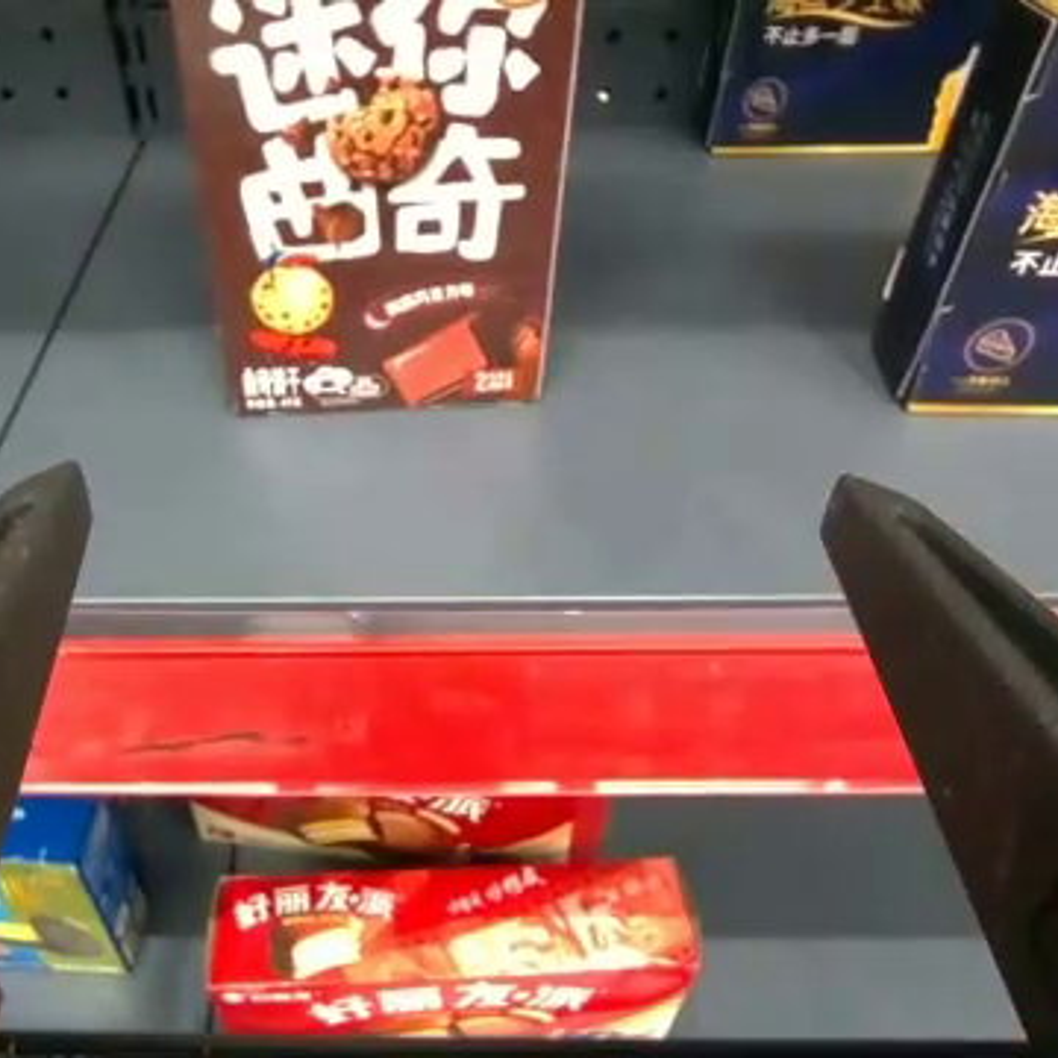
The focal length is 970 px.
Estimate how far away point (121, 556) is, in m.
0.244
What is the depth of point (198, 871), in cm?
60.5
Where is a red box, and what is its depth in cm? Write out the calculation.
Pixel: (445, 941)
Opposite edges: (210, 947), (700, 947)
Size in the image = 700 - 210 = 490 px
Physical size ~ 24.5 cm
Depth = focal length * physical size / size in the image = 970 * 24.5 / 490 = 48.5 cm
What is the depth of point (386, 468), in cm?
26.5
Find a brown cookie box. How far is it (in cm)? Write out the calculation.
Pixel: (377, 192)
Opposite edges: (204, 207), (559, 207)
Size in the image = 559 - 204 = 355 px
Physical size ~ 8.9 cm
Depth = focal length * physical size / size in the image = 970 * 8.9 / 355 = 24.3 cm
